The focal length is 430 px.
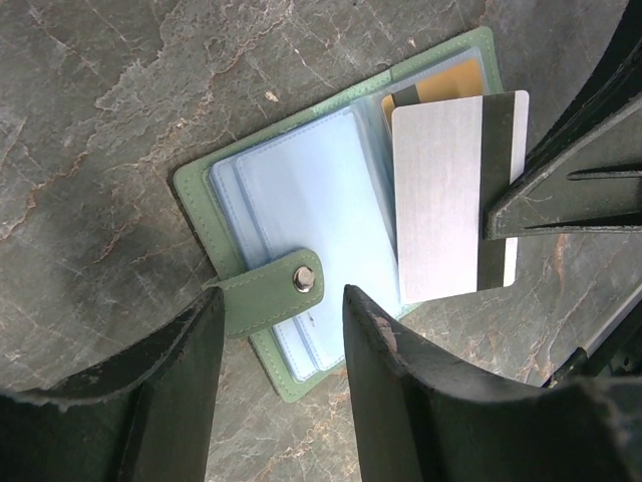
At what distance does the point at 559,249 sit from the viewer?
0.266 m

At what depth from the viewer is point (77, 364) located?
13.6cm

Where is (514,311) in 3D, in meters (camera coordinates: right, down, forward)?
(0.108, 0.040, 0.252)

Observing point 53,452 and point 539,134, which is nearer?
point 53,452

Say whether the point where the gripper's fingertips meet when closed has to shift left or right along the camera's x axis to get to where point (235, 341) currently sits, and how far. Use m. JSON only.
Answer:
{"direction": "left", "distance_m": 0.020}

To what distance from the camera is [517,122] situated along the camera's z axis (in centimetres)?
17.4

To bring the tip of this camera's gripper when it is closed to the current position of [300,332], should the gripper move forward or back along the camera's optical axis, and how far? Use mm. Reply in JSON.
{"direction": "forward", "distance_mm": 21}

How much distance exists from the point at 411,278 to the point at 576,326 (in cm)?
16.0

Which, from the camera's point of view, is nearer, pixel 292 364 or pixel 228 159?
pixel 228 159

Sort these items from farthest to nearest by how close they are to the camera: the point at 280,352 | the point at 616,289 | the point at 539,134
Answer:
the point at 616,289
the point at 539,134
the point at 280,352

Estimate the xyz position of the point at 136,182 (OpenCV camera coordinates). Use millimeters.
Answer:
(-61, -19, 139)

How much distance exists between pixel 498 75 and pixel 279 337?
16.5 centimetres

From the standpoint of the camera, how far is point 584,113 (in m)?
0.177

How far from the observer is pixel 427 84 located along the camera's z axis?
0.185 metres

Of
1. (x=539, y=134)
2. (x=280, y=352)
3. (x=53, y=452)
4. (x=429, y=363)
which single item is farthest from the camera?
(x=539, y=134)

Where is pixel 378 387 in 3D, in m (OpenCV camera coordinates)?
(0.012, 0.030, 0.090)

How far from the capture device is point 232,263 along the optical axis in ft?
0.520

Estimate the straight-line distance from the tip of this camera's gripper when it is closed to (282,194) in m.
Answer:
0.037

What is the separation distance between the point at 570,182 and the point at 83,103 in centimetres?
18.0

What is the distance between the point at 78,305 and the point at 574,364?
293 millimetres

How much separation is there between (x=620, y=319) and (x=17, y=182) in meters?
0.363

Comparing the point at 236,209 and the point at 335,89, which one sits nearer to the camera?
the point at 236,209

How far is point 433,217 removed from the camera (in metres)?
0.185

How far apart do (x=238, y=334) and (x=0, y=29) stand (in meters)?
0.118

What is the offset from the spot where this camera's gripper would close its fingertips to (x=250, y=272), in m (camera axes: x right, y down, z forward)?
(-0.012, -0.008, 0.005)

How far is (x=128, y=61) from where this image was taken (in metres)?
0.133

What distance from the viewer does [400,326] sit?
0.107m
